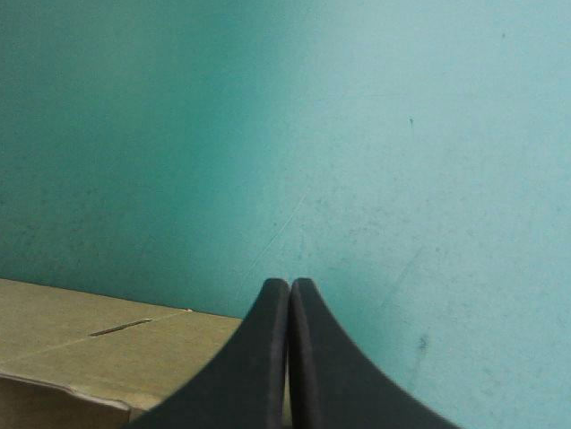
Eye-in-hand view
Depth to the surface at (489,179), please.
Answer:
28.8 centimetres
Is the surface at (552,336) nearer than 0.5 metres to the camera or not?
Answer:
yep
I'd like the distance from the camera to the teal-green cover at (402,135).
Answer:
29.9 centimetres
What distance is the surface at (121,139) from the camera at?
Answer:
32.3 centimetres
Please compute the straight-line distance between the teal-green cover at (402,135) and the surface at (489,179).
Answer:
6.3 centimetres
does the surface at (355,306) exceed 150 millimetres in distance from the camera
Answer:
yep
